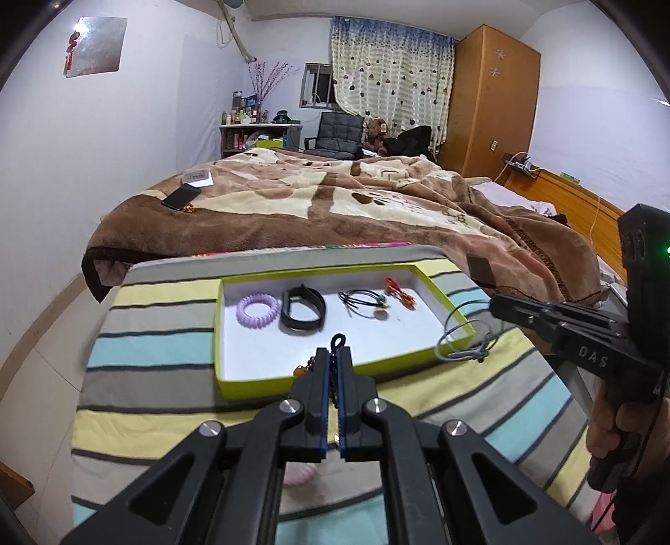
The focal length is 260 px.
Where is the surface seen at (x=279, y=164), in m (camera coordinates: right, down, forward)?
(-0.289, -0.676, 1.280)

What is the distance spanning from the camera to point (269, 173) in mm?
1009

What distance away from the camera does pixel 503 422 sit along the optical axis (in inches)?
7.93

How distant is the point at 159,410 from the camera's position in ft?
0.579

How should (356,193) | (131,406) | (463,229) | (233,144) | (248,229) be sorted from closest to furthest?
1. (131,406)
2. (248,229)
3. (463,229)
4. (356,193)
5. (233,144)

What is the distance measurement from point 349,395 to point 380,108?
9.055ft

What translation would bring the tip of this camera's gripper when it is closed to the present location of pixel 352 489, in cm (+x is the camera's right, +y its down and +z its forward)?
(1.6, 11.9, 2.2)

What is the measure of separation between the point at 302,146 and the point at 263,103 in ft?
2.300

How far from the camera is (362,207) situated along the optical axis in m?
0.827

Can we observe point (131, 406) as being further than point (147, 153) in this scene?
No

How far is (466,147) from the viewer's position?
159.7 cm

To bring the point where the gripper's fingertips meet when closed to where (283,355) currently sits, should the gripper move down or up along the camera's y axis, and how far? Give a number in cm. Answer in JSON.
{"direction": "down", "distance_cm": 3.4}

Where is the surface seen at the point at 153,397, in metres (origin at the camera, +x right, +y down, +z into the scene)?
(-0.168, 0.103, 0.184)

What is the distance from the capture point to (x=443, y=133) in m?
2.035

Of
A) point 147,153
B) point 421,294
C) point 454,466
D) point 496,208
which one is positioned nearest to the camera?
point 454,466

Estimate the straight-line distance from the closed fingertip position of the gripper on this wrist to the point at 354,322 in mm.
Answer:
177

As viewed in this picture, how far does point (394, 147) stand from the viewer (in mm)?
2040

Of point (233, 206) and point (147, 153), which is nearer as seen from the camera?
point (233, 206)

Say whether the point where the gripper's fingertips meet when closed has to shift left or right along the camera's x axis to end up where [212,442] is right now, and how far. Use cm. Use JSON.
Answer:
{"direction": "left", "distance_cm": 3.2}

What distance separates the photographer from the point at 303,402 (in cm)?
8.0

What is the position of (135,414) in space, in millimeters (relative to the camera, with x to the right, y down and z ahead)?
(-181, 116, 164)

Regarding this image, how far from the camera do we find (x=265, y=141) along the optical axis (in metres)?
2.052

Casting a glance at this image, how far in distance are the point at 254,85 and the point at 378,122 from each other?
1395mm

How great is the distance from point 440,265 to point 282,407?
1.454 ft

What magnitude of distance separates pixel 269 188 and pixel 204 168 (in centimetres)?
34.1

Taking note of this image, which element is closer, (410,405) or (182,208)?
(410,405)

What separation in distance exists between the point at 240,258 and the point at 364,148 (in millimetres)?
2326
